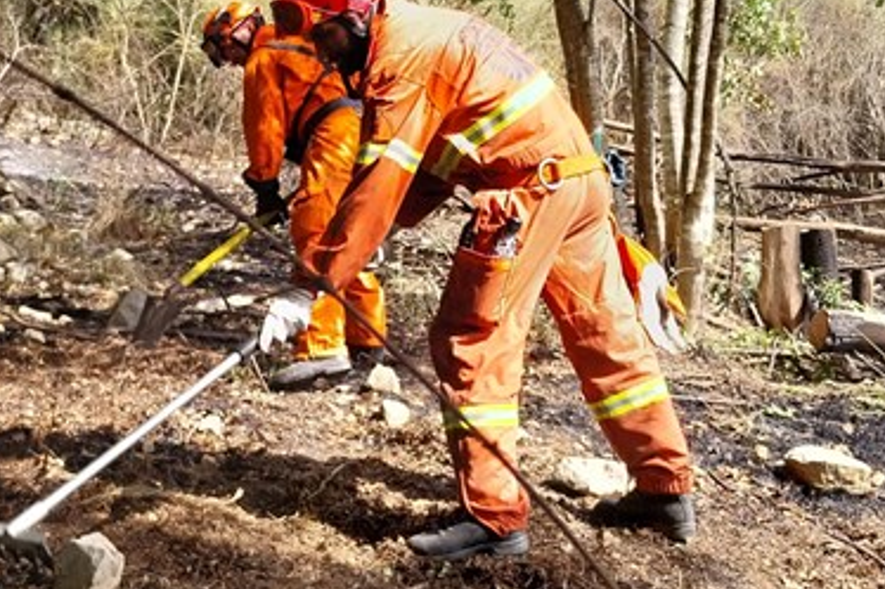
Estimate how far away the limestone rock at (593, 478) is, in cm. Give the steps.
Edges: (547, 479), (629, 479)
True span ≈ 26.7 cm
Span in the image = 629 - 547 = 82 px
Focal length ≈ 1390 px
Depth = focal length × true span / span in the image = 1390 × 26.7 / 82 = 452.6 cm
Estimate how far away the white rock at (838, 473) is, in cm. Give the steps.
Edges: (780, 464), (882, 476)
True span ≈ 35.4 cm
Span in the image = √((882 - 780)² + (476 - 464)²) = 103 px
Depth = focal length × true span / span in the image = 1390 × 35.4 / 103 = 477.7 cm
